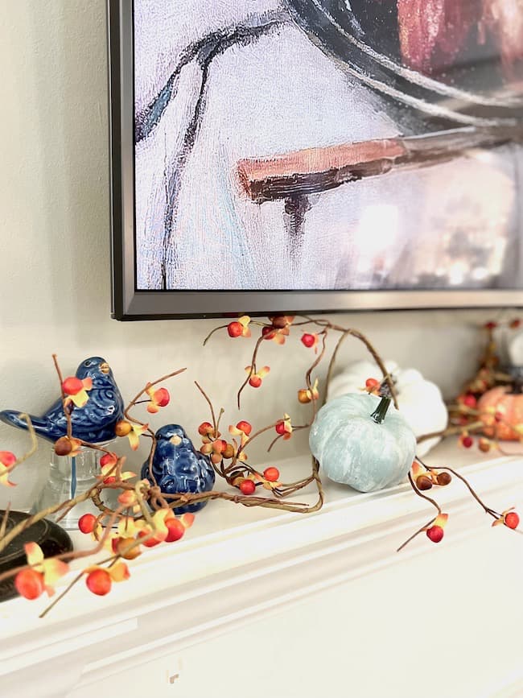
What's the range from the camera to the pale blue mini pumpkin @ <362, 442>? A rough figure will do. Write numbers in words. Seventy-six centimetres.
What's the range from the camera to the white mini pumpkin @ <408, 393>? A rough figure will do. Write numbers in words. Ninety centimetres.
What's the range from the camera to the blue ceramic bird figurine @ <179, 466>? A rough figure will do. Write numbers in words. Seventy-four centimetres.
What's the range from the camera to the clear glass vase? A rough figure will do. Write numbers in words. Seventy-three centimetres.
